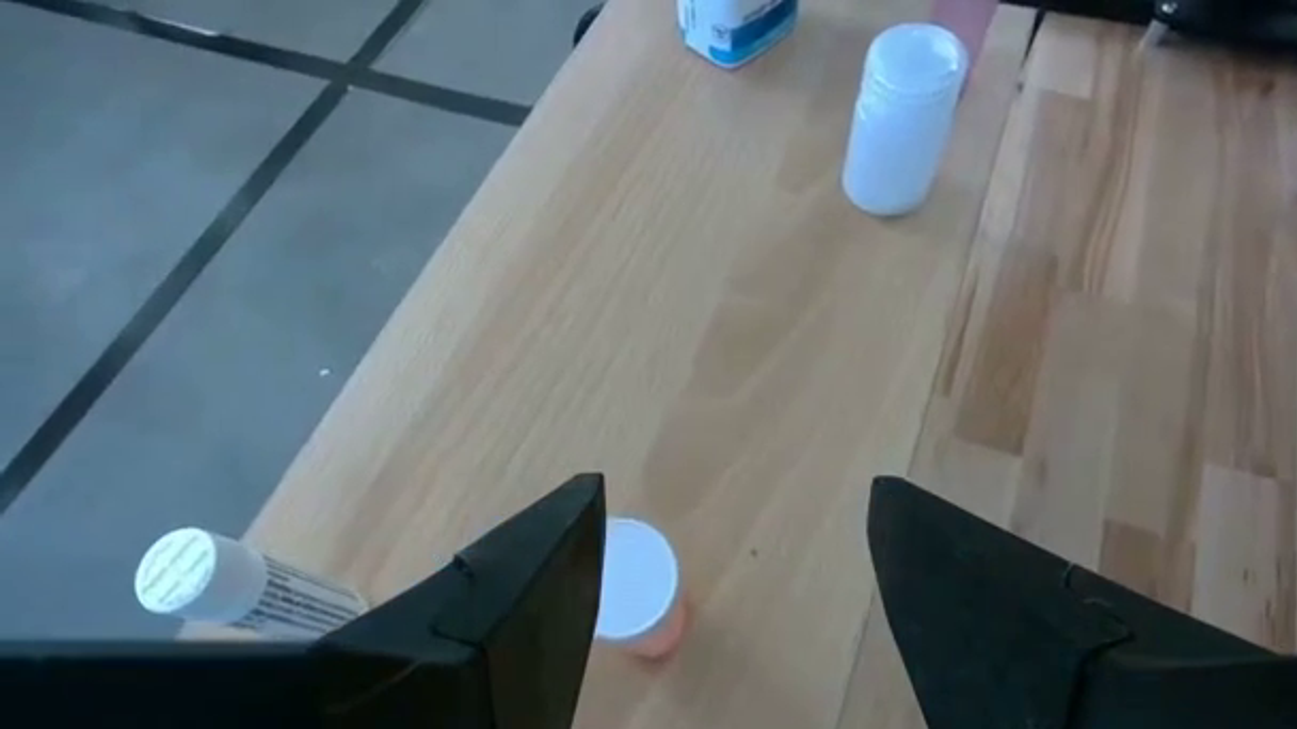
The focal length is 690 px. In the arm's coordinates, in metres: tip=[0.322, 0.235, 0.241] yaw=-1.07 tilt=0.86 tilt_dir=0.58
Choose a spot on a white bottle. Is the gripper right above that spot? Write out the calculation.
White bottle: pixel (918, 54)
Spot straight below the gripper: (757, 629)
Error right in the image: about 0.062 m
Error up in the image: about 0.171 m
Image right, in the arm's axes = (cos(yaw), sin(yaw)) = (cos(-1.07), sin(-1.07)) = (0.480, -0.877)
Image up, in the arm's axes = (-sin(yaw), cos(yaw)) = (0.877, 0.480)
Move = error right * image right + error up * image up = 0.062 * (0.480, -0.877) + 0.171 * (0.877, 0.480) = (0.180, 0.028) m
New position = tip + move = (0.322, 0.235) + (0.180, 0.028) = (0.502, 0.263) m
Length of the move = sqrt(0.180^2 + 0.028^2) = 0.182 m
Lined up (within 0.02 m)? 0.182 >= 0.02, so no
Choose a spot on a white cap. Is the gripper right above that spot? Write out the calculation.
White cap: pixel (632, 608)
Spot straight below the gripper: (757, 629)
Error right in the image: about -0.026 m
Error up in the image: about -0.006 m (measured parallel to the ground, though from here the point appears above the landing spot)
Image right, in the arm's axes = (cos(yaw), sin(yaw)) = (cos(-1.07), sin(-1.07)) = (0.480, -0.877)
Image up, in the arm's axes = (-sin(yaw), cos(yaw)) = (0.877, 0.480)
Move = error right * image right + error up * image up = -0.026 * (0.480, -0.877) + (-0.006) * (0.877, 0.480) = (-0.018, 0.020) m
New position = tip + move = (0.322, 0.235) + (-0.018, 0.020) = (0.304, 0.255) m
Length of the move = sqrt((-0.018)^2 + 0.020^2) = 0.027 m
Lined up (within 0.02 m)? 0.027 >= 0.02, so no
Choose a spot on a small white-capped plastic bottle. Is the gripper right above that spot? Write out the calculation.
Small white-capped plastic bottle: pixel (728, 45)
Spot straight below the gripper: (757, 629)
Error right in the image: about -0.001 m
Error up in the image: about 0.240 m
Image right, in the arm's axes = (cos(yaw), sin(yaw)) = (cos(-1.07), sin(-1.07)) = (0.480, -0.877)
Image up, in the arm's axes = (-sin(yaw), cos(yaw)) = (0.877, 0.480)
Move = error right * image right + error up * image up = -0.001 * (0.480, -0.877) + 0.240 * (0.877, 0.480) = (0.210, 0.116) m
New position = tip + move = (0.322, 0.235) + (0.210, 0.116) = (0.532, 0.351) m
Length of the move = sqrt(0.210^2 + 0.116^2) = 0.240 m
Lined up (within 0.02 m)? 0.240 >= 0.02, so no
